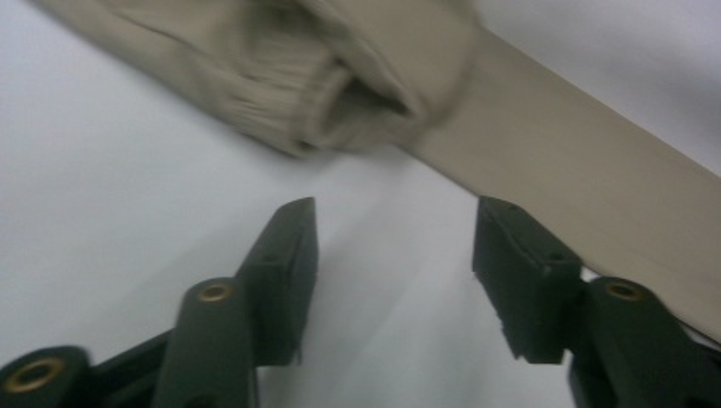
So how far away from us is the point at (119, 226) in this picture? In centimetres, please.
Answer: 11.0 cm.
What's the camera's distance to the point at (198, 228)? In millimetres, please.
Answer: 116 mm.
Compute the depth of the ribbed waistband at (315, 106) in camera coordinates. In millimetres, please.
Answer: 139 mm.
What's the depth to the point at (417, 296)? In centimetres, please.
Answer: 12.0 cm.
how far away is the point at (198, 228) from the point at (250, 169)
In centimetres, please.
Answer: 2.8 cm.
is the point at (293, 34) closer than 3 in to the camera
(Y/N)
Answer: N.
